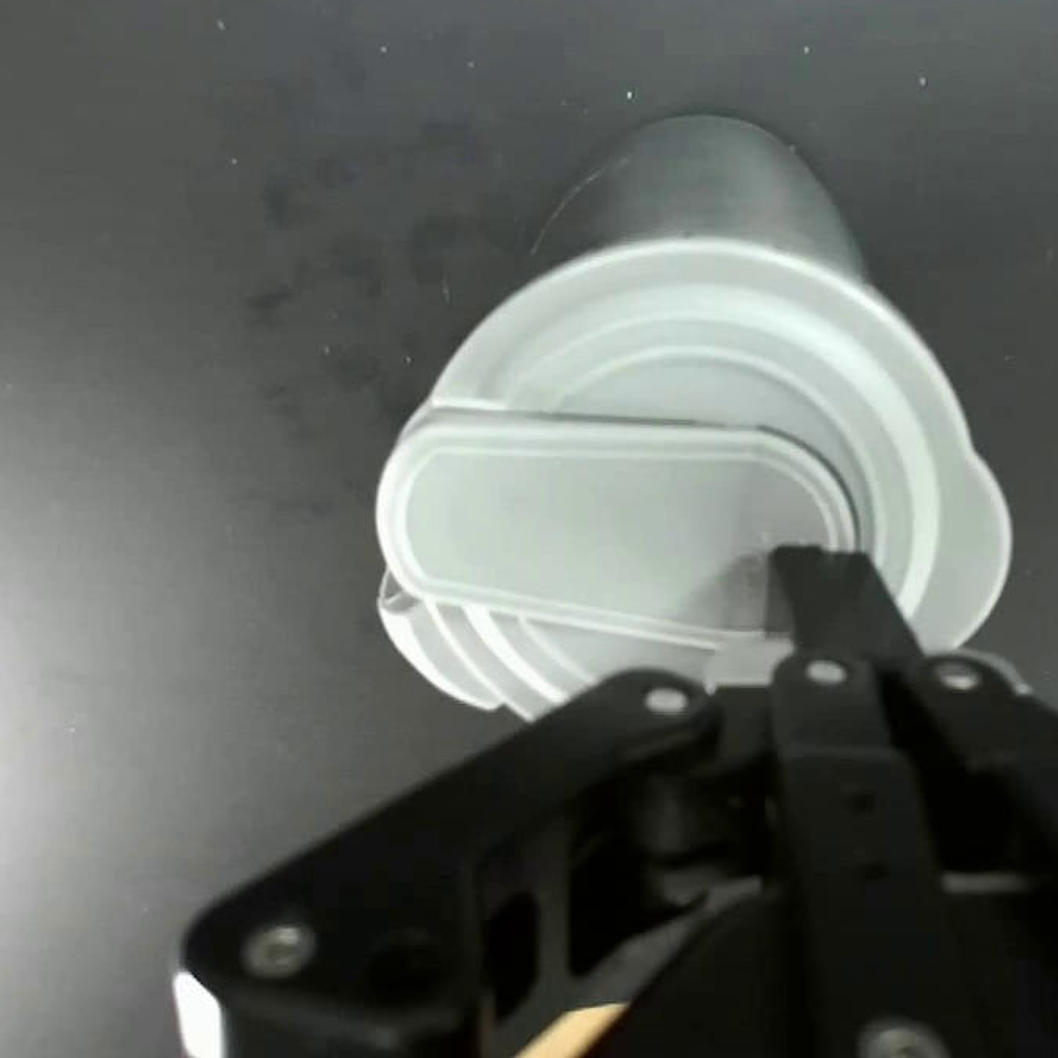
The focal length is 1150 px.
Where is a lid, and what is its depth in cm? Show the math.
Location: (687, 413)
Edges: (378, 513), (959, 417)
Apparent span = √((959 - 378)² + (513 - 417)²) = 589 px
True span ≈ 9.1 cm
Distance = focal length × true span / apparent span = 1150 × 9.1 / 589 = 17.8 cm
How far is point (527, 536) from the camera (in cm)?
18.1
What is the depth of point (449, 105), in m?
0.38
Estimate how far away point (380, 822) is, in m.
0.10
